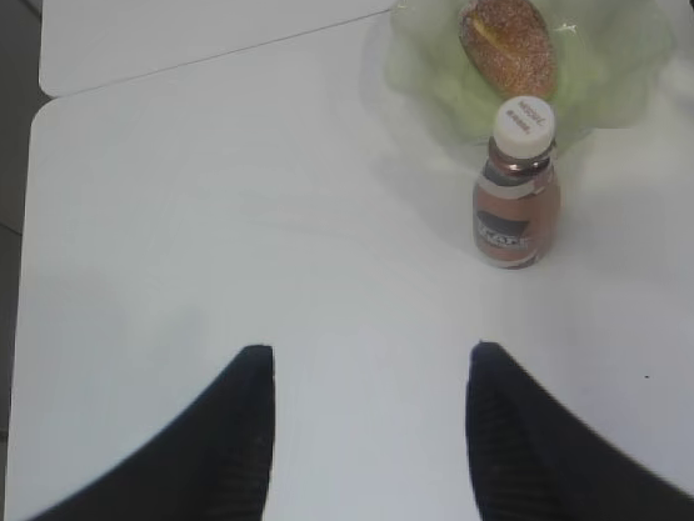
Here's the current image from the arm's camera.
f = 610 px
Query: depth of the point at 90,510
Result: 0.069 m.
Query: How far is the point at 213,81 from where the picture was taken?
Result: 0.593 m.
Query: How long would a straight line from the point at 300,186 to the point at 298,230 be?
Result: 0.042 m.
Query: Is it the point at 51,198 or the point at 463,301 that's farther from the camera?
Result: The point at 51,198.
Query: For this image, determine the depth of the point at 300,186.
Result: 0.531 m.
